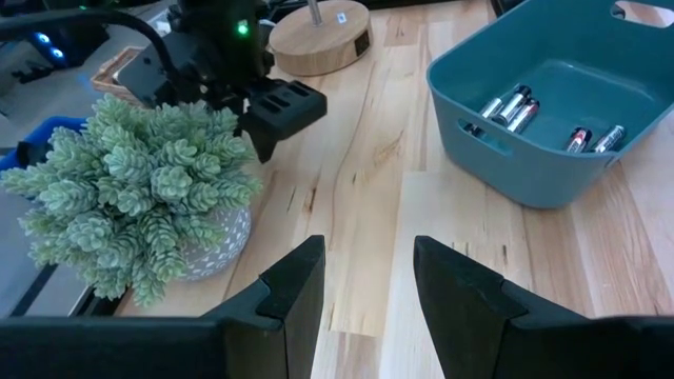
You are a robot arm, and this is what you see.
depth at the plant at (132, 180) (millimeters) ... 187
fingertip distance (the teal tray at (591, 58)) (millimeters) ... 351
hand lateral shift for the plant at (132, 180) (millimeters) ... left: 126
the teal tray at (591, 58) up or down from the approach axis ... up
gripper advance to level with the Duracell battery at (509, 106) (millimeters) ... 229
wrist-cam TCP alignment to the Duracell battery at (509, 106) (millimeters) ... right: 147, up: 23
